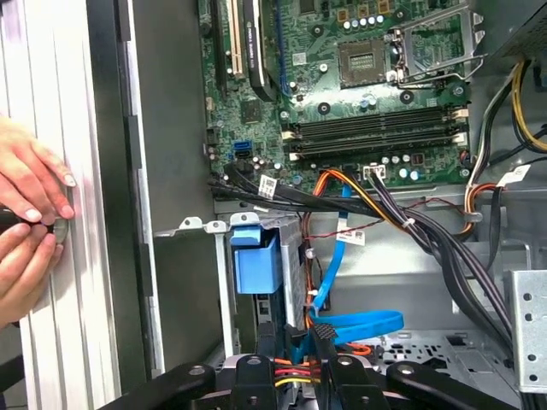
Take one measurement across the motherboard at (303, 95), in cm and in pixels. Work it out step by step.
Physical span ≈ 24.8 cm
Edge pixels: (206, 95), (469, 95)
Apparent span = 469 - 206 = 263 px
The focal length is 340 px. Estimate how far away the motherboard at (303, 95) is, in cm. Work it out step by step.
Depth = focal length × physical span / apparent span = 340 × 24.8 / 263 = 32.1 cm
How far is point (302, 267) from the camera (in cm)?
26.0
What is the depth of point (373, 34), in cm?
31.1
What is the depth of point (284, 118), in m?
0.332
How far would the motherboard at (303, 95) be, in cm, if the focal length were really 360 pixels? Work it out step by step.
Depth = focal length × physical span / apparent span = 360 × 24.8 / 263 = 33.9 cm
